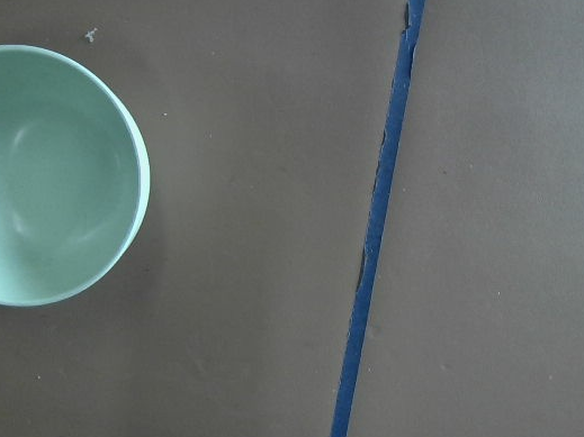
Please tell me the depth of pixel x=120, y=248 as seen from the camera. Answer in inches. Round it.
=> 11
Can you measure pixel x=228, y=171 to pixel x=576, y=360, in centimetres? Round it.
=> 24
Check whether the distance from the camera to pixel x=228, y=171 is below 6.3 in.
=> no
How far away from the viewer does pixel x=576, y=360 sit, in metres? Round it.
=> 0.31
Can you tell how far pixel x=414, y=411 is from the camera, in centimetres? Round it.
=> 32
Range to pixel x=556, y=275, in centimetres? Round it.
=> 31
